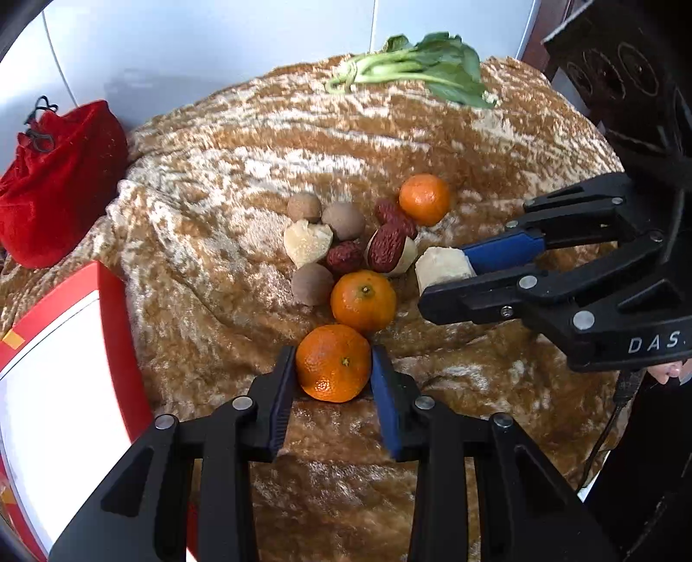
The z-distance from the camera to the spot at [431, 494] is 4.4 cm.
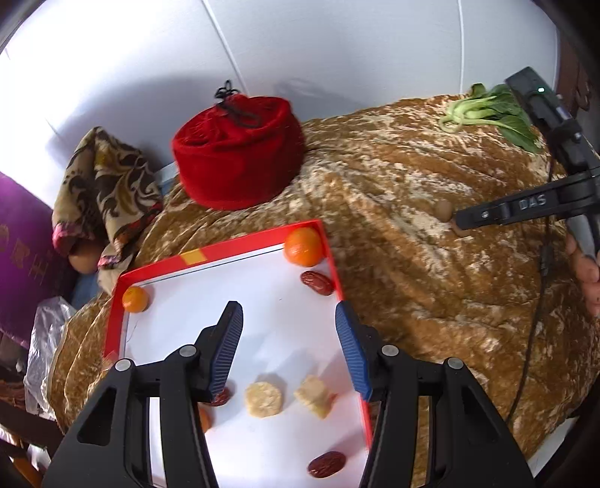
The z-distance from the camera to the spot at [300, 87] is 29.4 cm.
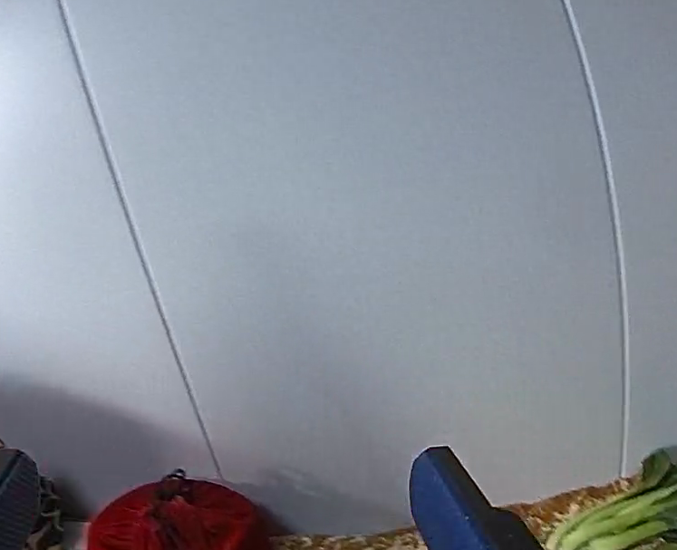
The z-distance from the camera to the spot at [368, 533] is 50.8 cm.
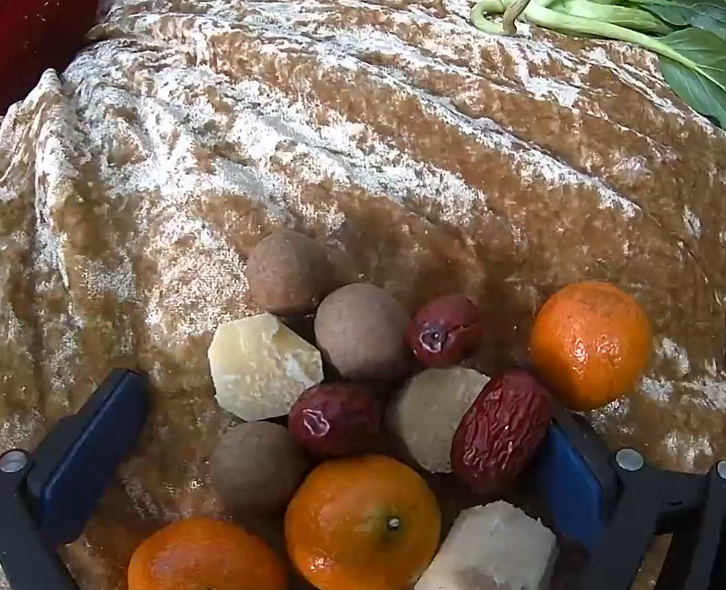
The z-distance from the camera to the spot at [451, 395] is 9.1 cm.
